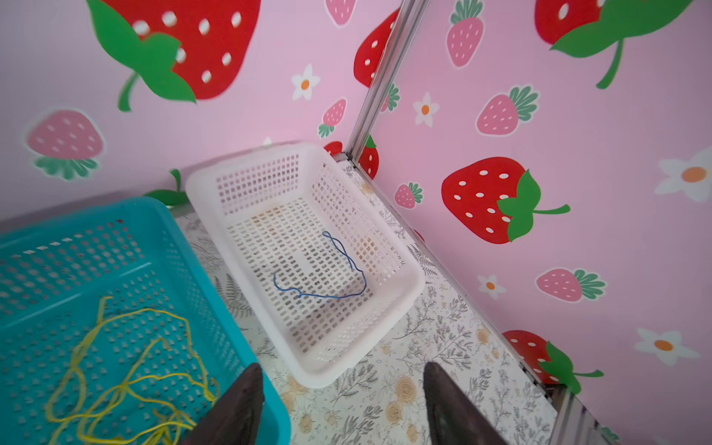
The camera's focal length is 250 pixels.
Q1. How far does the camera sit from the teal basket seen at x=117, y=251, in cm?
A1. 35.0

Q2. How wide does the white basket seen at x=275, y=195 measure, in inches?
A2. 10.1

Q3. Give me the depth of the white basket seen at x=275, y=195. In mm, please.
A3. 516

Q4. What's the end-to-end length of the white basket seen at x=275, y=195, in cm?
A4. 36.2

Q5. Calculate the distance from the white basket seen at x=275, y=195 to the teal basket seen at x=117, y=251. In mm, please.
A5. 260

